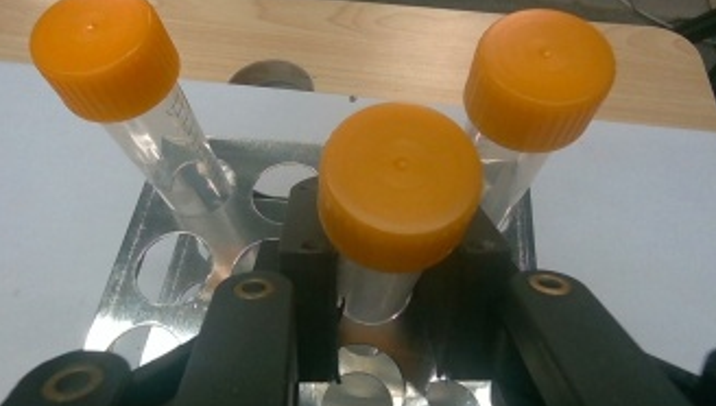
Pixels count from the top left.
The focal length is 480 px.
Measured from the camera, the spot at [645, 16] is 138.9 cm away.
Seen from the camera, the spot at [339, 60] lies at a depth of 28.2 cm.
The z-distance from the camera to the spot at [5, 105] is 23.2 cm.
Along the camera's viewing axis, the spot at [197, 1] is 30.9 cm out.
